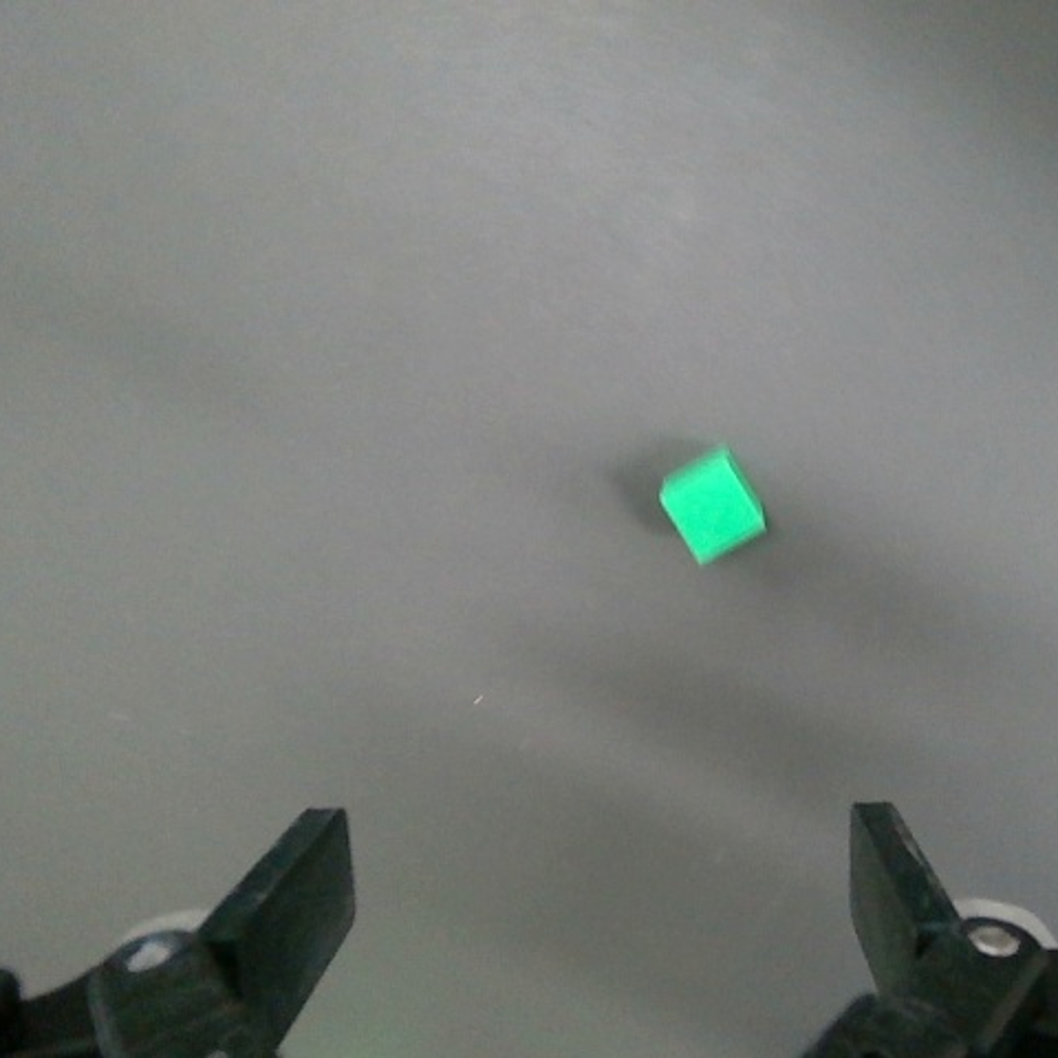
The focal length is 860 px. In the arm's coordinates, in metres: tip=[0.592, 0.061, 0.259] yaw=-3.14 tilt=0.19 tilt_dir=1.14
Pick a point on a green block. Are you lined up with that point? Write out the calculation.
Green block: pixel (710, 505)
Going straight down, the gripper lands at: (677, 527)
Offset right in the image ≈ 0.017 m
Offset up in the image ≈ 0.015 m
Image right, in the arm's axes = (cos(yaw), sin(yaw)) = (cos(-3.14), sin(-3.14)) = (-1.000, -0.002)
Image up, in the arm's axes = (-sin(yaw), cos(yaw)) = (0.002, -1.000)
Move = offset right × image right + offset up × image up = 0.017 × (-1.000, -0.002) + 0.015 × (0.002, -1.000) = (-0.017, -0.015) m
Goal = tip + move = (0.592, 0.061) + (-0.017, -0.015) = (0.575, 0.046) m
Distance to move = √((-0.017)² + (-0.015)²) = 0.023 m
Lined up (within 0.02 m)? 0.023 ≥ 0.02, so no
